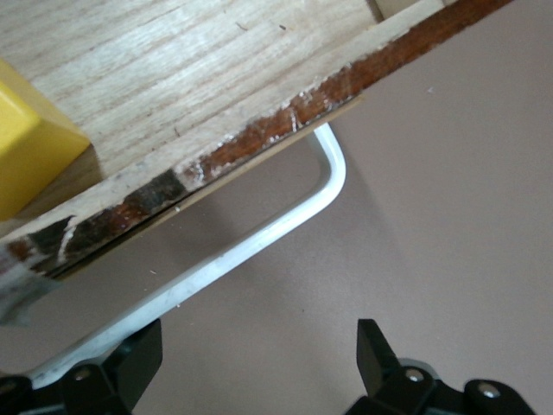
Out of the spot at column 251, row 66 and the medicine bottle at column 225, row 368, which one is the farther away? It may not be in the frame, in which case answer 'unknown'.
unknown
Where in the image do you see the handle, and how far from the camera (in centimeters)? It may not be in the frame, in which case answer 'unknown'.
column 259, row 242, 13 centimetres
The spot at column 325, row 278 to the spot at column 467, row 361, how far? Round it.
17 centimetres
what depth is the spot at column 408, row 155 at
Round it.
31 centimetres
